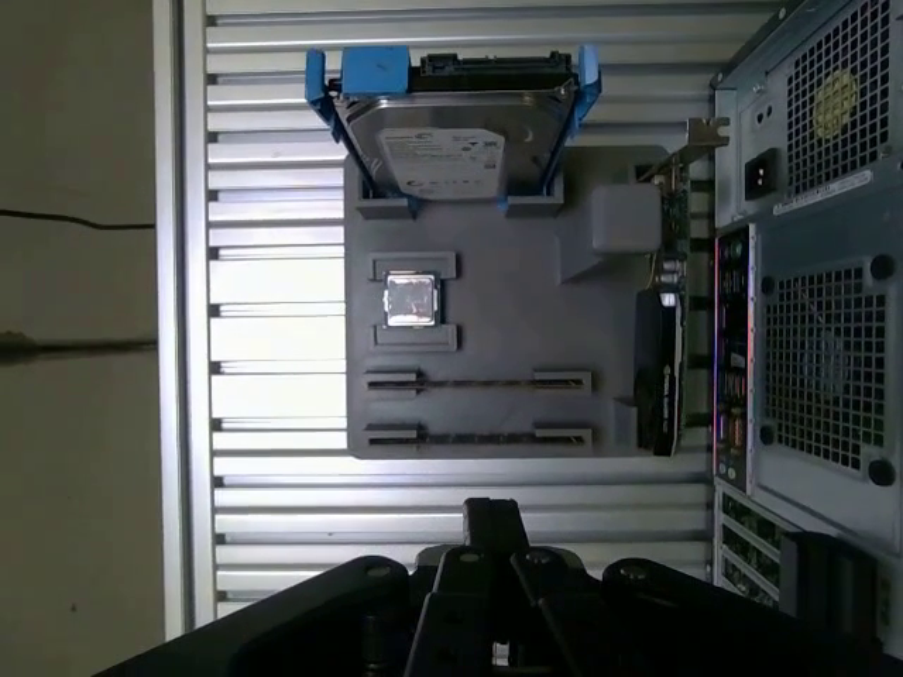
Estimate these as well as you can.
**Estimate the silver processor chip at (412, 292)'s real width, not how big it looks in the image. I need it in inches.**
about 1.4 in

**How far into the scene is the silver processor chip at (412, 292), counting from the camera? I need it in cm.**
about 35.9 cm

